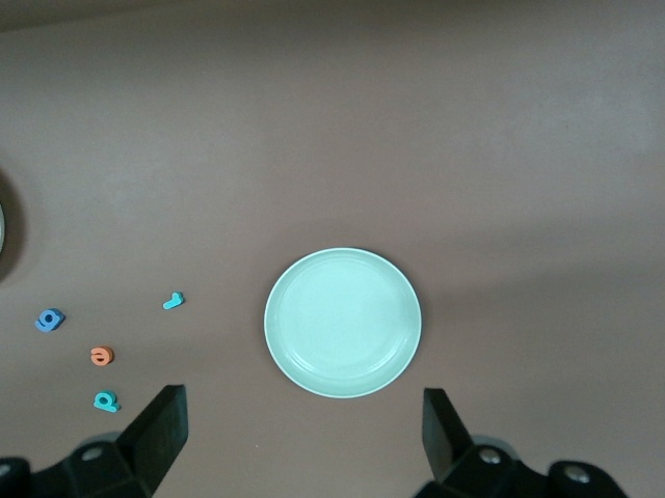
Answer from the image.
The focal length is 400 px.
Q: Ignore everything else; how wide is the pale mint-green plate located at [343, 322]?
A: 7.8in
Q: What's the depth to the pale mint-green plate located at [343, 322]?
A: 20.8in
